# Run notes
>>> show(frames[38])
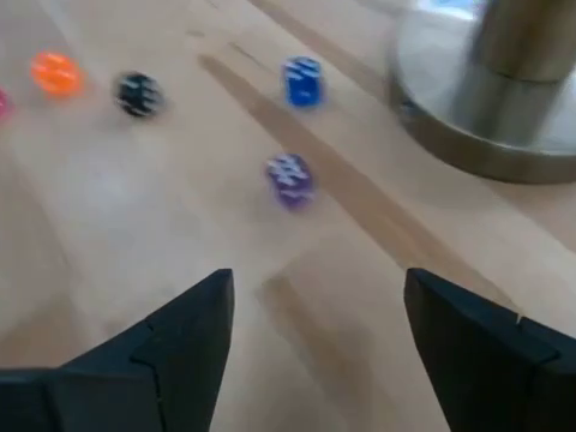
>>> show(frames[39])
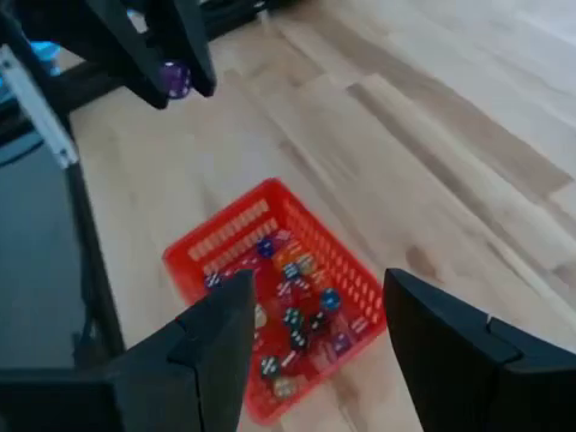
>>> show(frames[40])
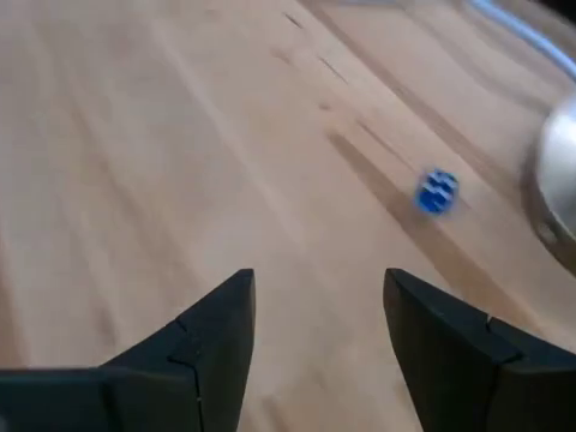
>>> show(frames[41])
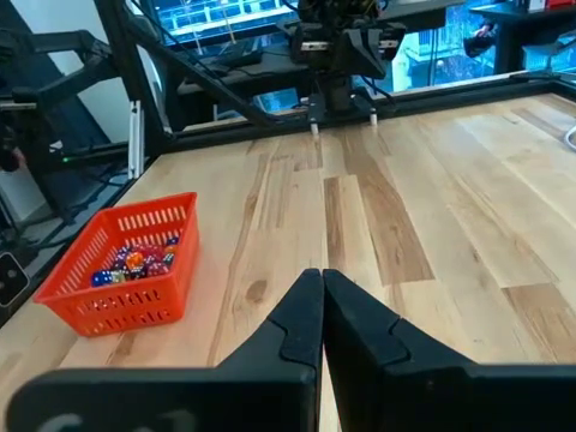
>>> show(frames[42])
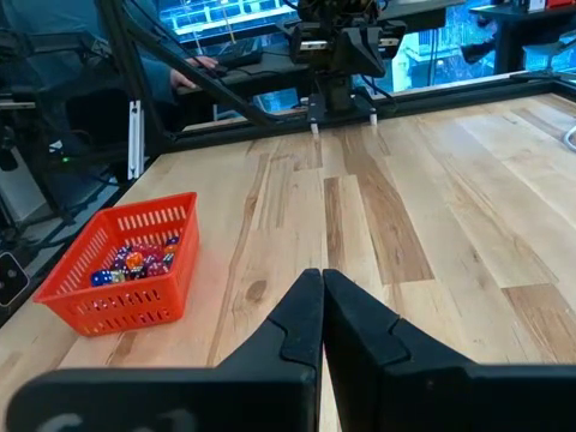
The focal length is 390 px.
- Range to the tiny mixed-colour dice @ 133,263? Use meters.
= 0.402
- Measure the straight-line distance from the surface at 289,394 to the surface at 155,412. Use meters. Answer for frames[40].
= 0.126
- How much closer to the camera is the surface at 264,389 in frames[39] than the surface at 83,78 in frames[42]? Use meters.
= 0.481
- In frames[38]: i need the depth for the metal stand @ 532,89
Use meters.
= 0.133
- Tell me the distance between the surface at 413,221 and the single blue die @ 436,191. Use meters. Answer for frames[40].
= 0.017
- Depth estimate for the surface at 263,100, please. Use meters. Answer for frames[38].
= 0.183
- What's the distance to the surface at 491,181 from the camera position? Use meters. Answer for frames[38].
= 0.145
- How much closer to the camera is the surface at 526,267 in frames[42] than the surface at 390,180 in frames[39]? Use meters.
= 0.054
